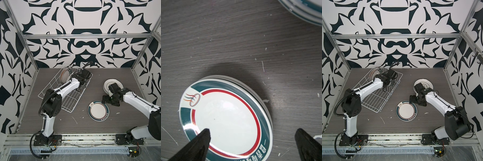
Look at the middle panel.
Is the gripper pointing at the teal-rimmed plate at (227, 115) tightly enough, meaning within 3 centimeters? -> No
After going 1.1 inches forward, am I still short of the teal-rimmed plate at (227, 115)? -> Yes
